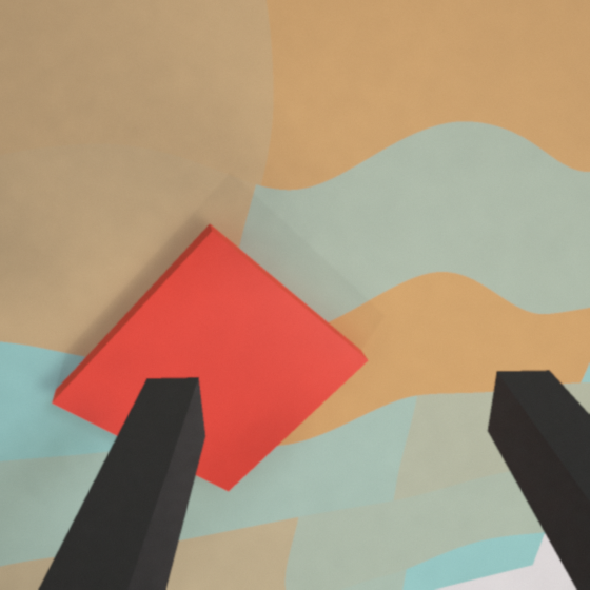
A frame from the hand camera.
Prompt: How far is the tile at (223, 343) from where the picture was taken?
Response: Estimated at 0.155 m.

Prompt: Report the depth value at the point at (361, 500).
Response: Around 0.217 m.

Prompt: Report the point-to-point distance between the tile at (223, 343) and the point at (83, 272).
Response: About 0.046 m, straight-line.

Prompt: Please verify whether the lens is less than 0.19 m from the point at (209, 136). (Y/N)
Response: Y

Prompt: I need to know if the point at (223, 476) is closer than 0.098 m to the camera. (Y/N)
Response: N

